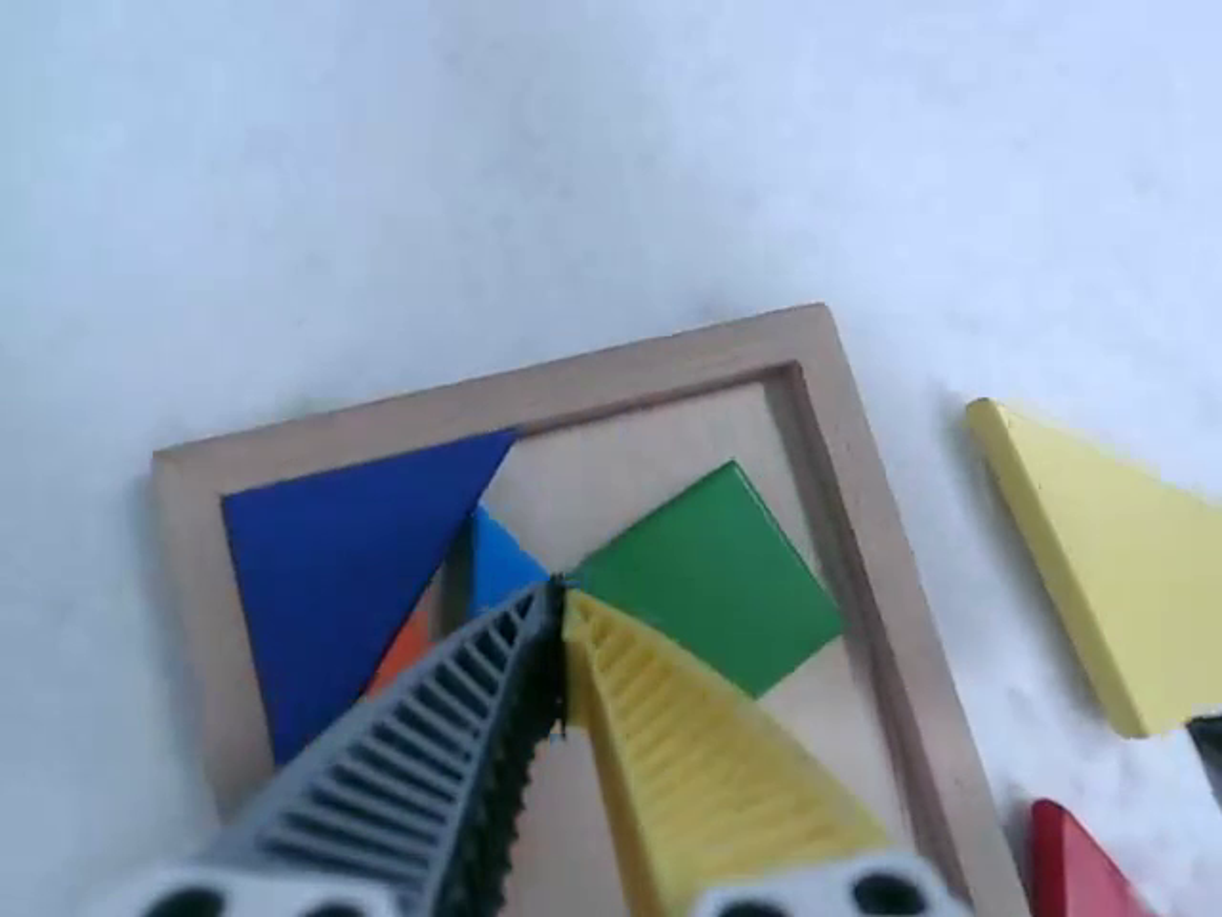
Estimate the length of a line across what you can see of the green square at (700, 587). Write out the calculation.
Actual size ~ 3.5 cm
Edge pixels: (649, 514), (770, 686)
Size in pixels = sqrt((770 - 649)**2 + (686 - 514)**2) = 210 px
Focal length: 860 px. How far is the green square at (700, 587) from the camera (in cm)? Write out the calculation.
Depth = focal length * actual size / size in pixels = 860 * 3.5 / 210 = 14.3 cm
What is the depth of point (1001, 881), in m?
0.148
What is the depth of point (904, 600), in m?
0.156
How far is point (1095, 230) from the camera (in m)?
0.189
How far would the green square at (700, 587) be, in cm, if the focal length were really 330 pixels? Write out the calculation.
Depth = focal length * actual size / size in pixels = 330 * 3.5 / 210 = 5.5 cm
